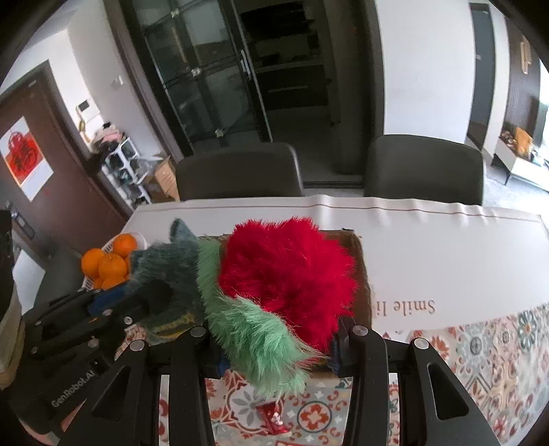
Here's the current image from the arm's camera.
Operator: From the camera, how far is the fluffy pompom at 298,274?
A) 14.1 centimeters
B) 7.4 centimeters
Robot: B
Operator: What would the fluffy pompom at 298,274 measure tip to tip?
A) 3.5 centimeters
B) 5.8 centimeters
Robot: B
